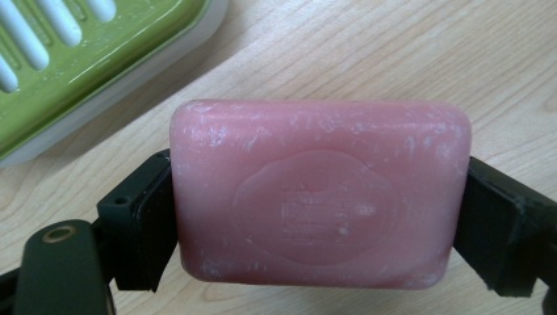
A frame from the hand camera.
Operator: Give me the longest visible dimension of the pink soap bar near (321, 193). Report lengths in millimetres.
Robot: 68 millimetres
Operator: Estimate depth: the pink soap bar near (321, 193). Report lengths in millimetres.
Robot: 65 millimetres
